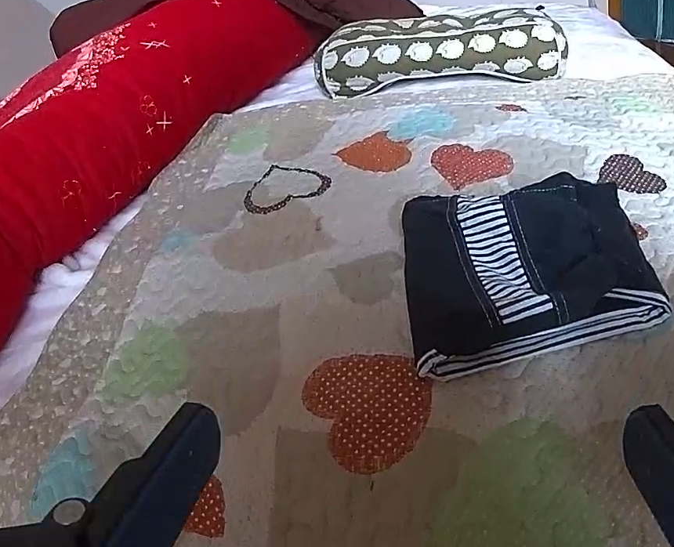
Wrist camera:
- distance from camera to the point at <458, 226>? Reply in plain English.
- The camera is separated from the point at <458, 226> by 34.5 cm.
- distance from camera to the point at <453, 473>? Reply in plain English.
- The camera is separated from the point at <453, 473> by 24.0 cm.
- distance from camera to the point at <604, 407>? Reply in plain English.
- The camera is separated from the point at <604, 407> by 24.3 cm.
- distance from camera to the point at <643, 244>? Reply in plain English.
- The camera is separated from the point at <643, 244> by 33.6 cm.
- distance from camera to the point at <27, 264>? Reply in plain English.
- The camera is separated from the point at <27, 264> by 46.6 cm.
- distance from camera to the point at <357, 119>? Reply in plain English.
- The camera is separated from the point at <357, 119> by 65.5 cm.
